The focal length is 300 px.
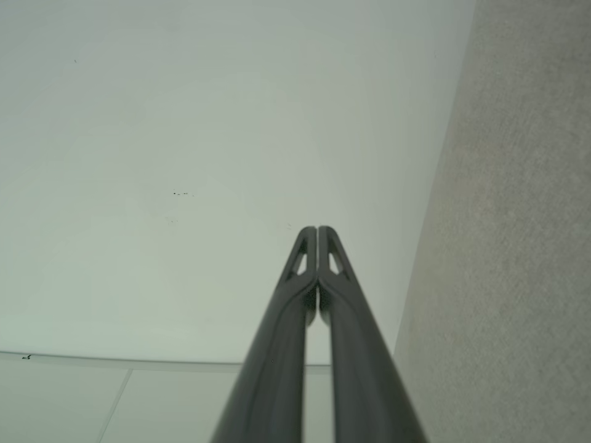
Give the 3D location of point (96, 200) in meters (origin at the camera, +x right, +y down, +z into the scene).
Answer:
(-0.399, -0.043, 0.615)

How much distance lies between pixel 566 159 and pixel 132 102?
23.13 inches

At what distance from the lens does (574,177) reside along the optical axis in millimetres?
143

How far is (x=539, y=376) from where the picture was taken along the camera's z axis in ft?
0.551

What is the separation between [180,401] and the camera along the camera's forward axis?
2.614 ft

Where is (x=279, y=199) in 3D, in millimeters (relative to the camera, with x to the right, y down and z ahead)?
(-31, -44, 590)

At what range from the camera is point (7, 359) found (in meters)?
0.865

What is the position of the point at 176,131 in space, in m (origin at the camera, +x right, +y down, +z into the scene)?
(-0.209, -0.159, 0.538)

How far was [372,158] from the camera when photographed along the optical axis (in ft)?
1.757

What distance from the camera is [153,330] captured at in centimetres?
80.7

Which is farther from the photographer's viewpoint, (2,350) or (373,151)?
(2,350)

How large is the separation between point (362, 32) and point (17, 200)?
0.745 m

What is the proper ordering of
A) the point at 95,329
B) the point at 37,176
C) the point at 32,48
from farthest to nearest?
the point at 95,329 > the point at 37,176 > the point at 32,48

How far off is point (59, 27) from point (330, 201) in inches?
20.81

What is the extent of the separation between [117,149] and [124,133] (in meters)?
0.037

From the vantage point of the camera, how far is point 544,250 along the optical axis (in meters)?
0.164

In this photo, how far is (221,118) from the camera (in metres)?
0.521

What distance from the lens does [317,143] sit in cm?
52.9

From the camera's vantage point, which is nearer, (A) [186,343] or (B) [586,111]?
(B) [586,111]

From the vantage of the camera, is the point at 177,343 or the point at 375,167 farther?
the point at 177,343

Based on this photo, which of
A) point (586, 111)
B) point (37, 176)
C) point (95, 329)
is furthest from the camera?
point (95, 329)

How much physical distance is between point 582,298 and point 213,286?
2.251 ft

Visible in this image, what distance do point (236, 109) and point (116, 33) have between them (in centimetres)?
21.1
